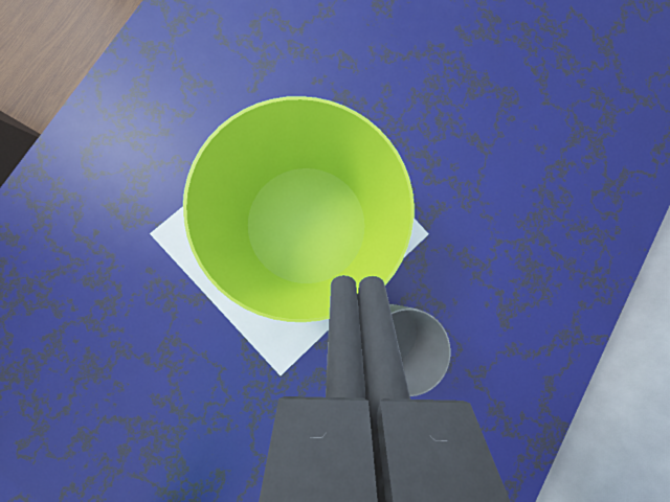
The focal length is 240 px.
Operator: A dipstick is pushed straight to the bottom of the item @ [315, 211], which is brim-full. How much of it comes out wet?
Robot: 4.0 inches.
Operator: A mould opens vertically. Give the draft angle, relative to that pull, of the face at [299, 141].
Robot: 14 degrees.
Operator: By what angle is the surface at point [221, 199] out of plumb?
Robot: 14 degrees.
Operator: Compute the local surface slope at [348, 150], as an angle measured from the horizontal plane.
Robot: 77 degrees.
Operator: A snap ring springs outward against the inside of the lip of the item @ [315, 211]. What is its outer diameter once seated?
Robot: 7.9 inches.
